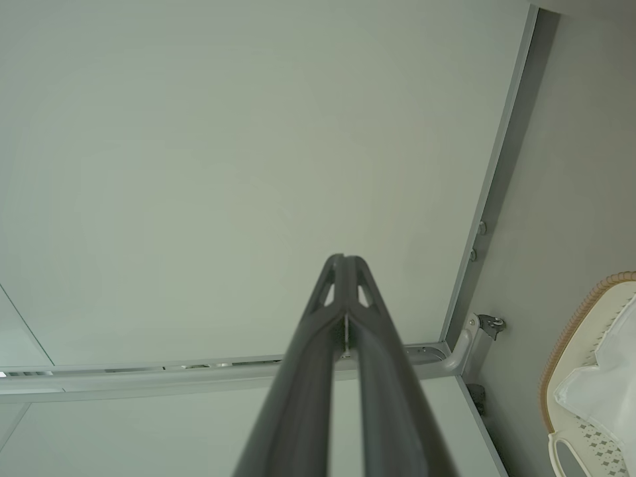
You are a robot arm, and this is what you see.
Could you estimate how far the basket at 581,311 is from the camera, in centimetres? Round it. 39 cm
Checking: how far is point 52,117 from my camera right now, in centimetres? Round it. 60 cm
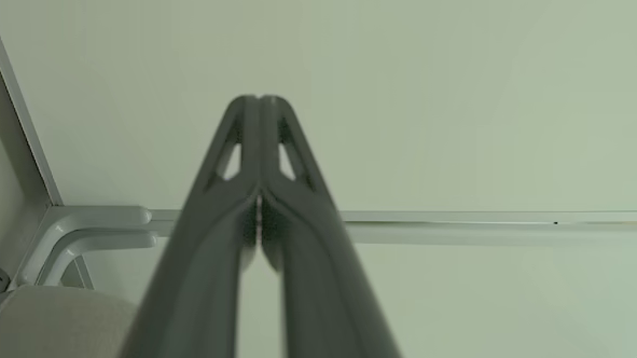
Could you estimate how far point 286,36 is from the camera, in centimetres? Round it. 68 cm
Checking: how far is point 489,349 from my camera right now, in centimetres? Round it. 119 cm
